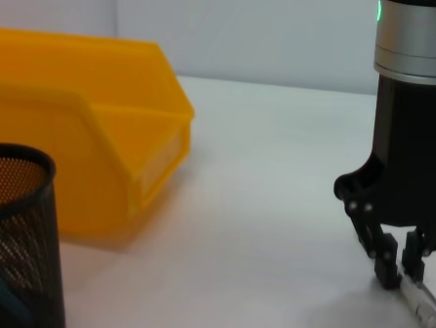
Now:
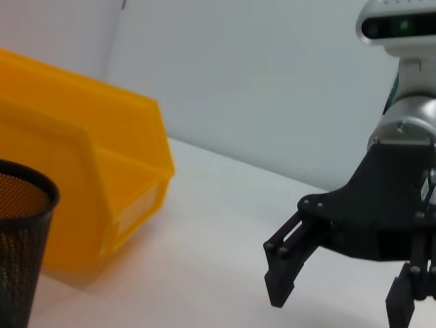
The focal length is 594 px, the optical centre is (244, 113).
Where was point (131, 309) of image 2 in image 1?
[173, 262]
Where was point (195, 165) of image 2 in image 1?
[222, 100]
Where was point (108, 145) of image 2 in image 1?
[119, 101]
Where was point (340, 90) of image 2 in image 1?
out of view
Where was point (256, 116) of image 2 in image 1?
[275, 35]
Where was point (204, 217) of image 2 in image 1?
[238, 152]
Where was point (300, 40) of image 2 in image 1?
out of view
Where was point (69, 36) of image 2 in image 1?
out of view
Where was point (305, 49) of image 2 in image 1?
out of view
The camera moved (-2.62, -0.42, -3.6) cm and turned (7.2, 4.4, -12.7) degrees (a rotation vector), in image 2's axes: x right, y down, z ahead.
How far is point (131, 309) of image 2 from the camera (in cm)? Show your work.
Same point in image 1: (173, 262)
Lens distortion: small
Without the rotation = (173, 262) rotated by (-7.2, -4.4, 12.7) degrees = (81, 321)
Disparity in x = 81 − 131 = -50 px
Pixels from centre = 81 − 244 = -163 px
Depth = (focal length × move right − pixels from centre × move ahead) / disparity = (594 × (-2.62) − (-163) × (-3.6)) / (-50) = (-1556.28 − 586.8) / (-50) = -2143.08 / (-50) = 42.9 cm
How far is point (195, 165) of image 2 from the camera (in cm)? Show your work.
Same point in image 1: (222, 100)
Lens distortion: small
Without the rotation = (222, 100) rotated by (-7.2, -4.4, 12.7) degrees = (171, 165)
Disparity in x = 171 − 195 = -24 px
Pixels from centre = 171 − 244 = -73 px
Depth = (focal length × move right − pixels from centre × move ahead) / disparity = (594 × (-2.62) − (-73) × (-3.6)) / (-24) = (-1556.28 − 262.8) / (-24) = -1819.08 / (-24) = 75.8 cm
